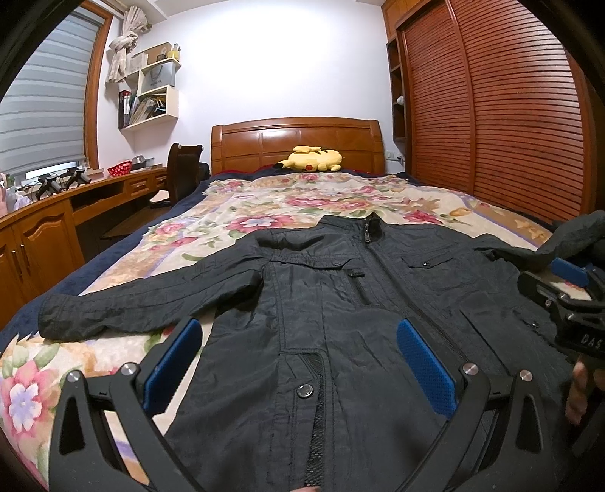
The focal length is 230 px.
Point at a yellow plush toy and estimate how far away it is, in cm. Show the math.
Location: (309, 159)
Opposite edges: (288, 157), (341, 162)
Size in pixels = √((341 - 288)² + (162 - 157)²) = 53 px
Real size ≈ 38.4 cm
Depth = focal length × real size / size in pixels = 230 × 38.4 / 53 = 166.6 cm
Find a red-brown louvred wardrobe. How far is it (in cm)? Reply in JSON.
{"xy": [482, 145], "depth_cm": 79.4}
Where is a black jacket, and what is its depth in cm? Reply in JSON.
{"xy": [312, 306], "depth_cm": 29.4}
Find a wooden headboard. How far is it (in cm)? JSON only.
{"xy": [248, 145], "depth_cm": 172.5}
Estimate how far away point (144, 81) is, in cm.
126.5
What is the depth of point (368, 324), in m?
0.245
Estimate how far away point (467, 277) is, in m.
0.328
